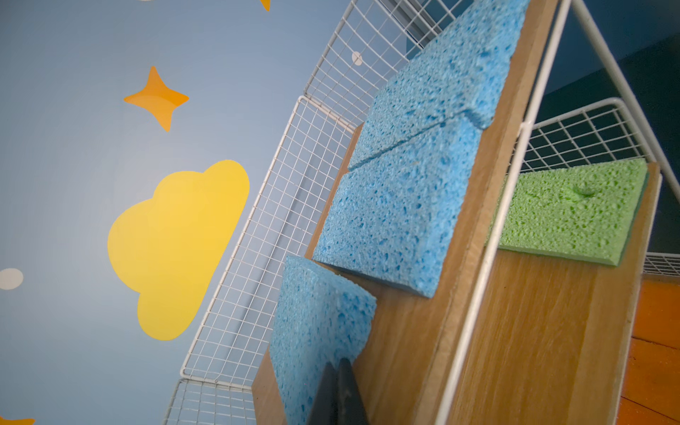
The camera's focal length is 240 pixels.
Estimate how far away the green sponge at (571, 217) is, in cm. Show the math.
Actual size ~ 7.3 cm
Opposite edges: (565, 257), (579, 166)
Size in pixels = sqrt((579 - 565)**2 + (257 - 166)**2) = 92 px
Depth = focal length * actual size / size in pixels = 240 * 7.3 / 92 = 19.0 cm
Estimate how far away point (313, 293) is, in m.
0.138
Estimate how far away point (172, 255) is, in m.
0.321
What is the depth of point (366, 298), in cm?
11.4
